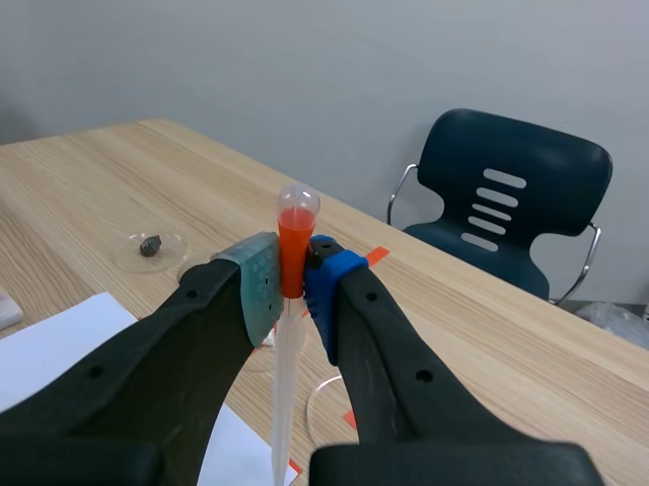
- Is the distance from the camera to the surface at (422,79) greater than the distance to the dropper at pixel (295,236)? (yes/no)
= Yes
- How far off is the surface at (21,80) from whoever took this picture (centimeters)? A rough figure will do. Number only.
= 106
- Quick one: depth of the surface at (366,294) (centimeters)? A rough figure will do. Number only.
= 9
